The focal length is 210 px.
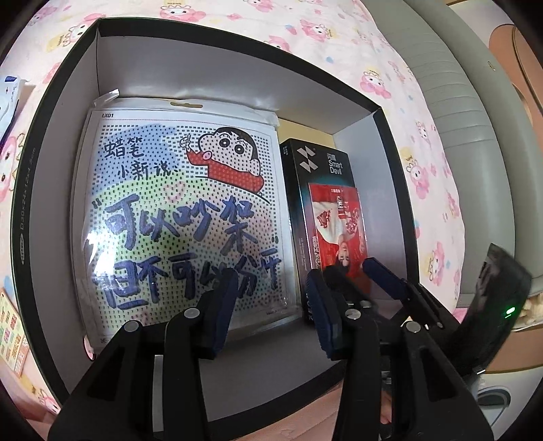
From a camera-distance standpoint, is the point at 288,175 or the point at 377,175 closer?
the point at 288,175

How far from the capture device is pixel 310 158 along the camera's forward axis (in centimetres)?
20.2

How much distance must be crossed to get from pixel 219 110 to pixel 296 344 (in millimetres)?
204

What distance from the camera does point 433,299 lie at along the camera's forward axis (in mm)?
148

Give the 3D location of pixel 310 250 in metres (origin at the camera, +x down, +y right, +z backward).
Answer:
(0.027, 0.036, -0.185)

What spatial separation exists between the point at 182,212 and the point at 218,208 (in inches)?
1.02

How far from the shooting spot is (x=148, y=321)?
0.107 meters

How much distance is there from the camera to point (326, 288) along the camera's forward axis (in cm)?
9.7

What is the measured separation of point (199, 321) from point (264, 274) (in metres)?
0.088

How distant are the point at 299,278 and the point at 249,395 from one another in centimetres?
11.0

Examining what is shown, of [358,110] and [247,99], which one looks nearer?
[247,99]

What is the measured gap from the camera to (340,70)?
1.020 feet

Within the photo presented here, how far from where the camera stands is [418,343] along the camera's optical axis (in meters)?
0.052

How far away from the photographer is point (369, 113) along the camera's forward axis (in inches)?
8.42

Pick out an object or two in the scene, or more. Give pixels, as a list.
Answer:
- colourful card [12, 335]

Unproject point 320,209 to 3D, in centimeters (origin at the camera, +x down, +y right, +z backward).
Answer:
(-1.2, 4.9, -19.8)

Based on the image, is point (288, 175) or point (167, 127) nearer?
point (167, 127)

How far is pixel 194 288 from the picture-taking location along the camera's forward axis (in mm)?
127
